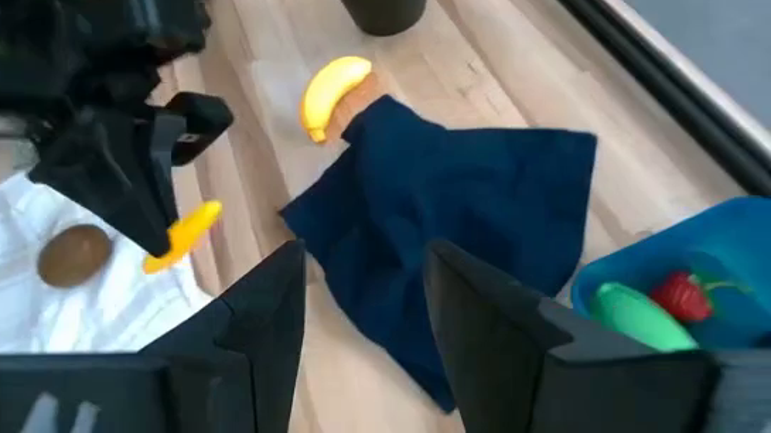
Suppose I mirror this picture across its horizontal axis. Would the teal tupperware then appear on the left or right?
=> right
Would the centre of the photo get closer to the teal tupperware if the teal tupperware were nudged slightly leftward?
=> yes
